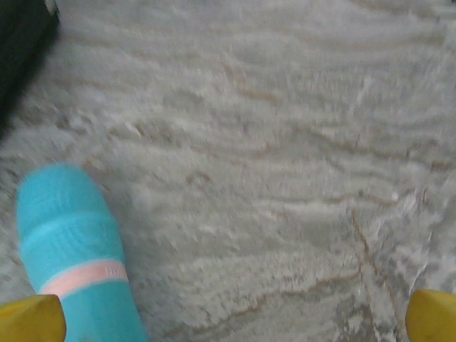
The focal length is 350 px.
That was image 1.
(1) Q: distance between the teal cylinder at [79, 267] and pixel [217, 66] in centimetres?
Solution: The distance of the teal cylinder at [79, 267] from pixel [217, 66] is about 20.2 cm.
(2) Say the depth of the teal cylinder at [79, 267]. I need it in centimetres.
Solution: Relative to the camera, the teal cylinder at [79, 267] sits at a depth of 15.2 cm.
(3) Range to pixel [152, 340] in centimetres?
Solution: Relative to the camera, pixel [152, 340] sits at a depth of 16.6 cm.
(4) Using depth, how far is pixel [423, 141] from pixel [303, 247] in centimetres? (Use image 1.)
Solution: The actual distance between pixel [423, 141] and pixel [303, 247] is close to 12.6 cm.
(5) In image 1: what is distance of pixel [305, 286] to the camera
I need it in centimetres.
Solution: The distance from the camera to pixel [305, 286] is 18.3 cm.
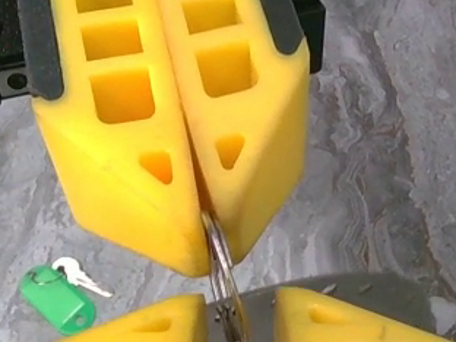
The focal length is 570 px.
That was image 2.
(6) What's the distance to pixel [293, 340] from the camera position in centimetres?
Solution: The estimated depth of pixel [293, 340] from the camera is 7.7 cm.
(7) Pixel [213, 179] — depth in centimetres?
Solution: From the viewpoint of this photo, pixel [213, 179] is 9.3 cm away.
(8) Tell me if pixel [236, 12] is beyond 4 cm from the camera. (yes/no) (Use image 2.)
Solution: yes
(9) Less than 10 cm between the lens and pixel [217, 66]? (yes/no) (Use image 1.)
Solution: no
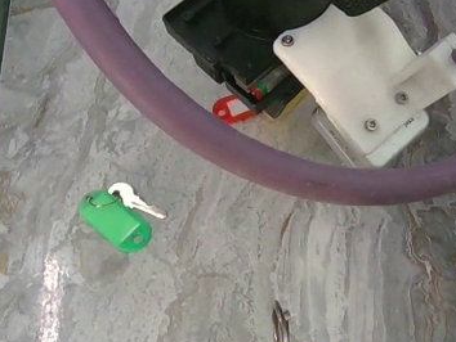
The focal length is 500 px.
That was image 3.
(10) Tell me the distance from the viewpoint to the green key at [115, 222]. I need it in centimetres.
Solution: From the viewpoint of this photo, the green key at [115, 222] is 30.3 cm away.
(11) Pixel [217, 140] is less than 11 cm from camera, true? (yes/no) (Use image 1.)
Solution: no
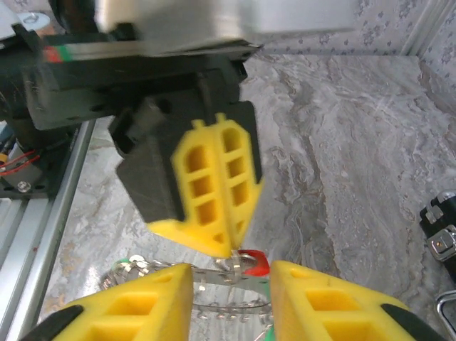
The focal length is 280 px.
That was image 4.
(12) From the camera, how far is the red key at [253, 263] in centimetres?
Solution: The z-distance from the camera to the red key at [253, 263] is 13.5 cm.
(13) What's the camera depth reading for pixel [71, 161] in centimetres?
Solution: Seen from the camera, pixel [71, 161] lies at a depth of 38.0 cm.
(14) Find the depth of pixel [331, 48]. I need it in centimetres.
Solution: Pixel [331, 48] is at a depth of 68.4 cm.
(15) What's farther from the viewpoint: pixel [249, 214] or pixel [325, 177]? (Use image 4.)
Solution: Of the pair pixel [249, 214] and pixel [325, 177], the one farther out is pixel [325, 177].
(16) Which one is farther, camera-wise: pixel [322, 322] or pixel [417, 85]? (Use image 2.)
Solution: Between pixel [322, 322] and pixel [417, 85], the greater distance from the camera belongs to pixel [417, 85].
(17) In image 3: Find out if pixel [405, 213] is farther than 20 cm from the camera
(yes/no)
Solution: yes
